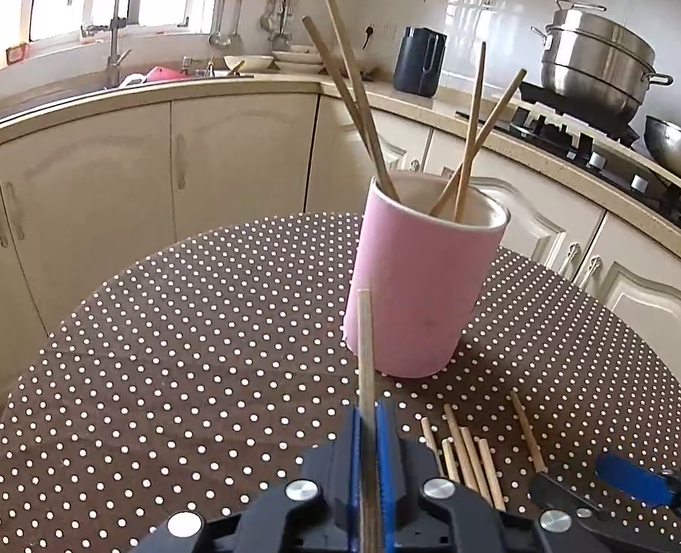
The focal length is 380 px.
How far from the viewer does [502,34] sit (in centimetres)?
106.2

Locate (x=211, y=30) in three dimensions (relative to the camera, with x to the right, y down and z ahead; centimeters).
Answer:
(-50.3, -95.8, 115.4)

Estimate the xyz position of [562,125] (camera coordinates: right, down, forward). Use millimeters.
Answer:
(599, -439, 847)

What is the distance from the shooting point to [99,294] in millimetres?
259

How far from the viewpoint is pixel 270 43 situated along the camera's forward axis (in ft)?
4.384

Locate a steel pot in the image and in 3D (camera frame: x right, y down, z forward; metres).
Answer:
(599, 58), at (0.557, -0.515, 0.584)

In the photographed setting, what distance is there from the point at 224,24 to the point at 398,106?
906 millimetres

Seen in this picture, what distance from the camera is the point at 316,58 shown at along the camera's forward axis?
129.4 centimetres

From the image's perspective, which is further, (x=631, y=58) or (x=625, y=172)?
(x=625, y=172)

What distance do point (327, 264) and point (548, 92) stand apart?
713 mm

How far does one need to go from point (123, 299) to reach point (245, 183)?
80.8cm

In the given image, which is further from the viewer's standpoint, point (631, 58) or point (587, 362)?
point (631, 58)

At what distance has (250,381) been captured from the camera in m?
0.216

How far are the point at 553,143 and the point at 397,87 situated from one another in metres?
0.553

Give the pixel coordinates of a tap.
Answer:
(115, 49)

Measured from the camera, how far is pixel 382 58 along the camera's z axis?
1473mm

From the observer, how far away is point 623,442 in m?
0.198

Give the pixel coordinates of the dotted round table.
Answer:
(177, 351)

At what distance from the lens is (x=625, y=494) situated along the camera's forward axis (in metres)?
0.162

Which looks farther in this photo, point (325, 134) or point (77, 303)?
point (325, 134)

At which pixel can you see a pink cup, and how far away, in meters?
[425,284], 0.196 meters
